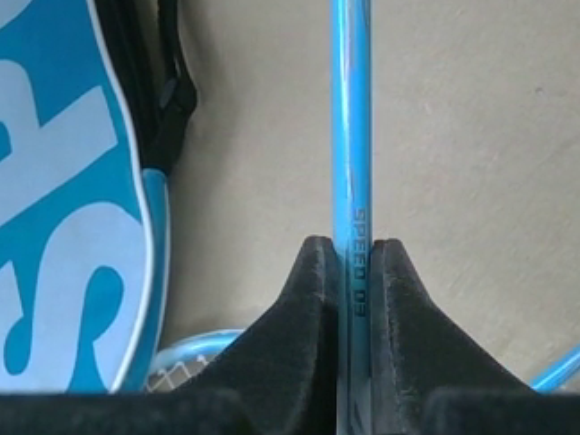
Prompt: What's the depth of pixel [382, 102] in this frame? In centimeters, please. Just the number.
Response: 30.3

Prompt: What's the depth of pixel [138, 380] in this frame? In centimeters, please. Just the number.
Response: 30.3

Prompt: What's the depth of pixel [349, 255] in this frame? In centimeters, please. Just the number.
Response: 13.3

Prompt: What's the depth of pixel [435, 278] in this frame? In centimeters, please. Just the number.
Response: 28.9

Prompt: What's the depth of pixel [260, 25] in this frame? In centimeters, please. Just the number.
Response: 32.8

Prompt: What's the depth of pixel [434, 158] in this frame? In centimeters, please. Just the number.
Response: 29.3

